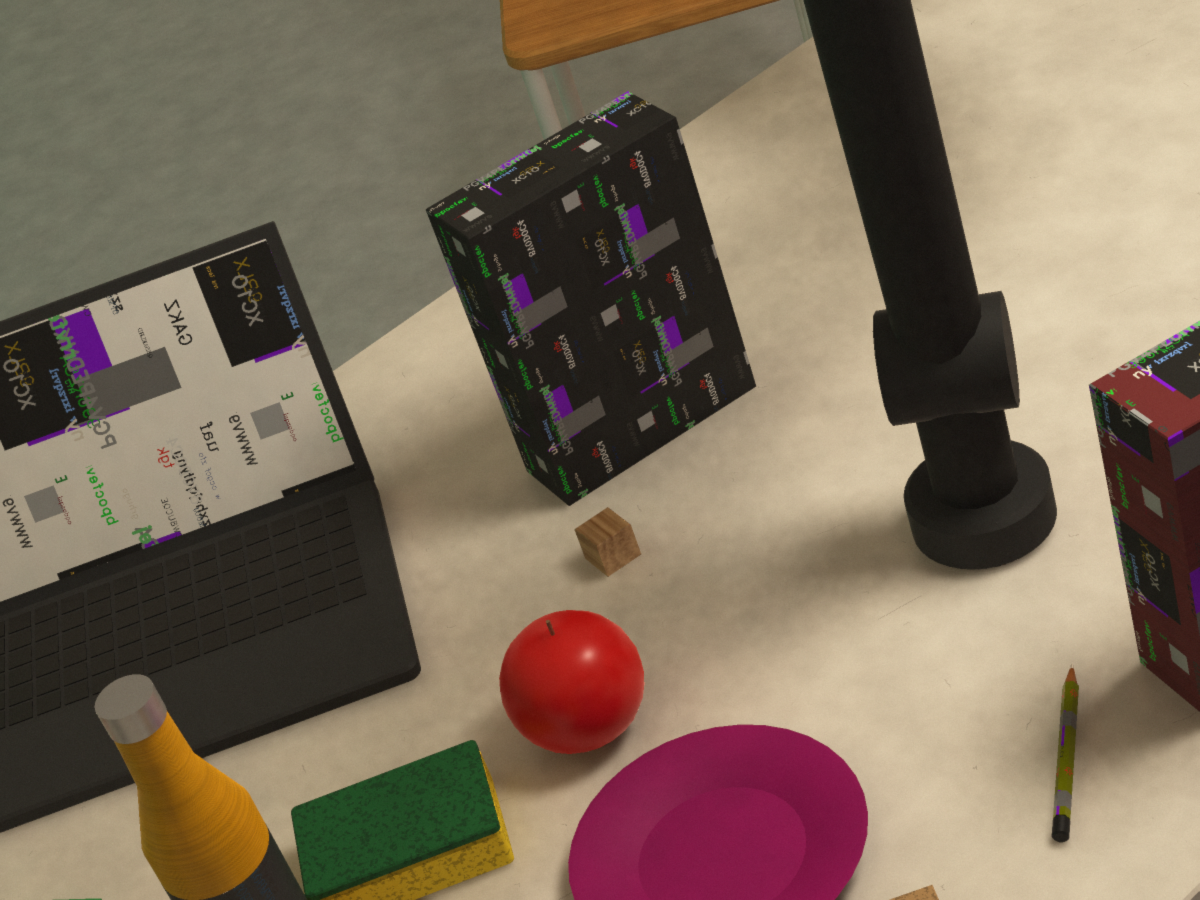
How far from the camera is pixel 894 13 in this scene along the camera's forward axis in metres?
1.107

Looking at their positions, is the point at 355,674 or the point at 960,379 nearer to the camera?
the point at 960,379

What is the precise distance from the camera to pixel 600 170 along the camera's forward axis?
1.390 meters

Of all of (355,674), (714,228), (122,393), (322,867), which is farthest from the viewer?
(714,228)

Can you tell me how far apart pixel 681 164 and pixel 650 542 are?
239 mm

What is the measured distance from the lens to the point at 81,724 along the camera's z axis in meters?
1.435

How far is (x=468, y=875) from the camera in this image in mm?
1252

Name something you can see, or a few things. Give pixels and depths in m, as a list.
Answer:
- sponge (403,830): 1.253 m
- plate (723,821): 1.231 m

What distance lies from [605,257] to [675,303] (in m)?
0.069

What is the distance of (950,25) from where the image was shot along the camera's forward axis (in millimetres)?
1835

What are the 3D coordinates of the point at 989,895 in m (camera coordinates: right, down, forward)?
(0.198, 0.226, 1.148)

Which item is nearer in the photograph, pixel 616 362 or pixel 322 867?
pixel 322 867

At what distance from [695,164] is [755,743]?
650 mm

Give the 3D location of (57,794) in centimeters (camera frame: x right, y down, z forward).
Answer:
(-33.3, 21.1, 138.9)

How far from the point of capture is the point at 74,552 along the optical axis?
1545 mm

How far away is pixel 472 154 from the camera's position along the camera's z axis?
3773 millimetres

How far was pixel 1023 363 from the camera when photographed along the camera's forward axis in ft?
4.830

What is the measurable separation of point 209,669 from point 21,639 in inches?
6.33
